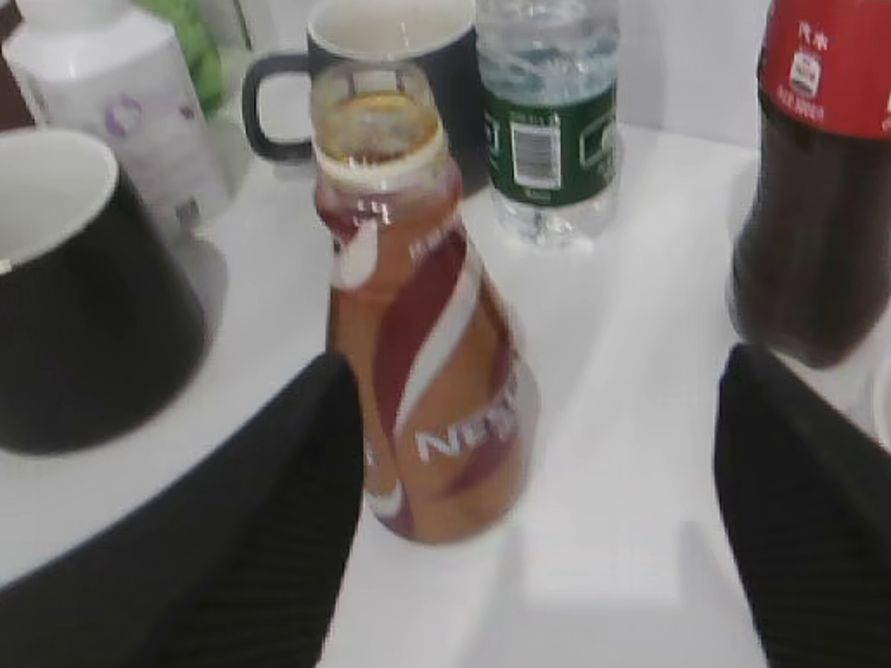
What's the left-right separation from the fingertips to the bottle @ (426, 359)?
A) right: 2.7 cm B) left: 2.7 cm
Answer: B) left: 2.7 cm
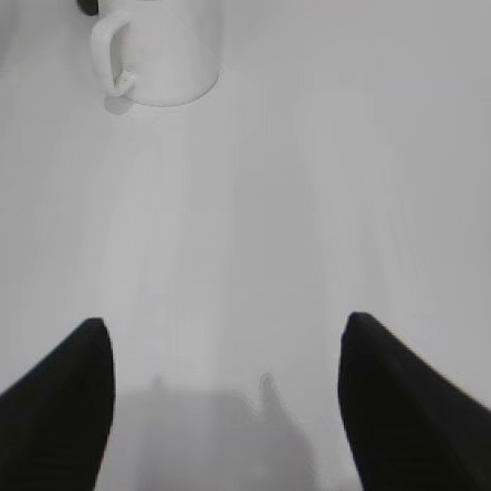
What's the left-right separation from the fingertips to the white mug?
A) right: 4.0 cm B) left: 4.0 cm
Answer: B) left: 4.0 cm
